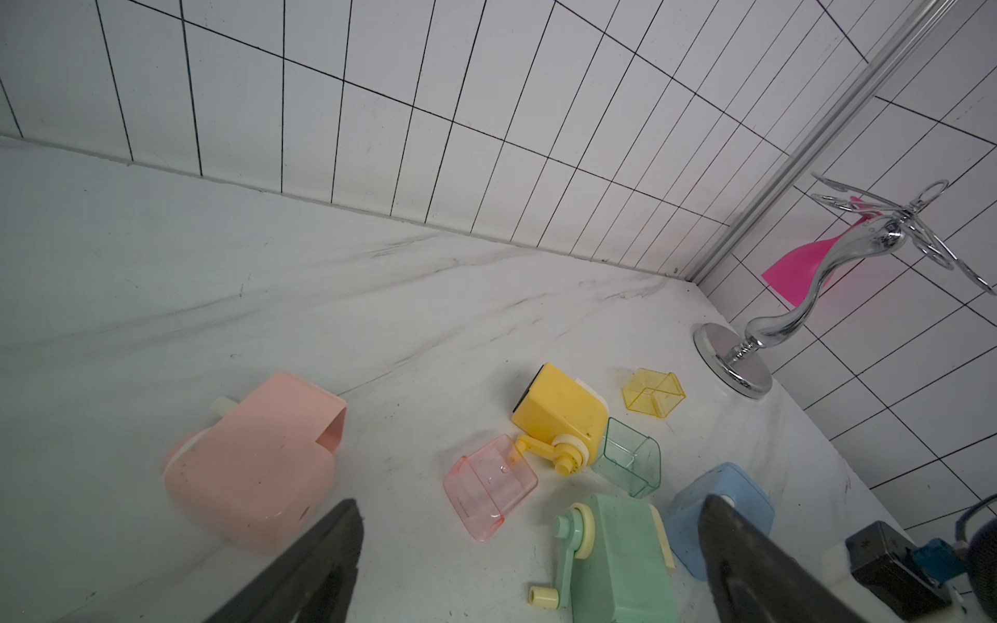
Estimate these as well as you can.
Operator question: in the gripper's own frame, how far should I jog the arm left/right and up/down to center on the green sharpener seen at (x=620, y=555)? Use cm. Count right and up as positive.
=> 7.2, -16.1
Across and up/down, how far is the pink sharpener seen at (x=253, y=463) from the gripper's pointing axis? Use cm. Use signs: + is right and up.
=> -14.0, -6.3
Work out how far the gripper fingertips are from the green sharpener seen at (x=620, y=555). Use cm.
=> 19.5
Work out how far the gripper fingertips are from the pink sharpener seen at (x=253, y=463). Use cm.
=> 16.9
